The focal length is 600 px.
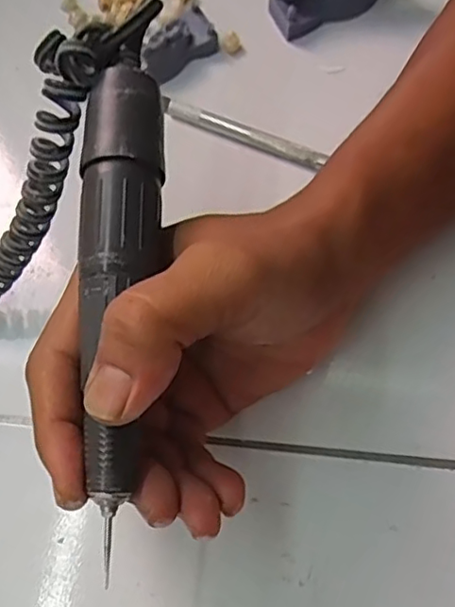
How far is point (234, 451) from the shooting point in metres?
0.265

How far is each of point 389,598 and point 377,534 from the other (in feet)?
0.085

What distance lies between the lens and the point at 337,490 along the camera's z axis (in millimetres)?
257

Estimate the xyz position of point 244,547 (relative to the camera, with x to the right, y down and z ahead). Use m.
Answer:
(0.007, 0.104, 0.245)

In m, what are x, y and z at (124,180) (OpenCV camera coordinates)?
(-0.034, -0.039, 0.205)

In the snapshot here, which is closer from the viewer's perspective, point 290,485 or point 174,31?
point 290,485

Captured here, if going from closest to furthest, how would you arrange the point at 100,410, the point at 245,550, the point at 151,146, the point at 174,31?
the point at 100,410
the point at 151,146
the point at 245,550
the point at 174,31

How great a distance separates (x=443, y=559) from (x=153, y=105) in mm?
209

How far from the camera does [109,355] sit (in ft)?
0.590

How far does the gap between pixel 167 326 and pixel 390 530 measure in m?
0.143

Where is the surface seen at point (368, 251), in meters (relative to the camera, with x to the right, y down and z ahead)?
(0.056, -0.019, 0.252)

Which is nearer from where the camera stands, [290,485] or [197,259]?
[197,259]

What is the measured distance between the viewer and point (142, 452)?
208 millimetres

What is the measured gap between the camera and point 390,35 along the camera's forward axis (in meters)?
0.380

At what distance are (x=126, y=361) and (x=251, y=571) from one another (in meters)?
0.121

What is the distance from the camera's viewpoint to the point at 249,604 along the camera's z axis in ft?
0.767

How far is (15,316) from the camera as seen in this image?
0.972 ft

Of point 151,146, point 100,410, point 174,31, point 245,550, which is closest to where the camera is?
point 100,410

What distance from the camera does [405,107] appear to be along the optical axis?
10.55 inches

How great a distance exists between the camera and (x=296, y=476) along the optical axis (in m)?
0.260

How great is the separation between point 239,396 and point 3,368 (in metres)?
0.116

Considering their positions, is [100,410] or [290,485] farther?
[290,485]

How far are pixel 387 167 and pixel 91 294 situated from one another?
0.426 feet
